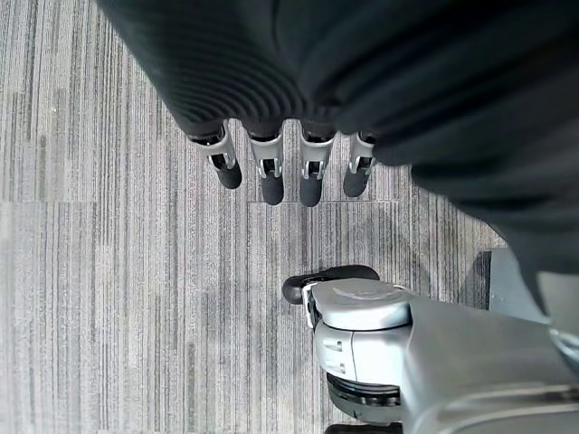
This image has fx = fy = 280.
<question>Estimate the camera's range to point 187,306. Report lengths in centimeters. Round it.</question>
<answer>55 centimeters</answer>
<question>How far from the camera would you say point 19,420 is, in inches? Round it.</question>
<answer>22 inches</answer>
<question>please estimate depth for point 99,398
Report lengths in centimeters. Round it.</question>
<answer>55 centimeters</answer>
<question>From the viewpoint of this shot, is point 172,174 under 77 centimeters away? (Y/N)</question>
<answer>Y</answer>
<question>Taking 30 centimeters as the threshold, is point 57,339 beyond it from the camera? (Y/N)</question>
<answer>Y</answer>
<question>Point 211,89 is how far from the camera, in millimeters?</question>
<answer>76 millimeters</answer>
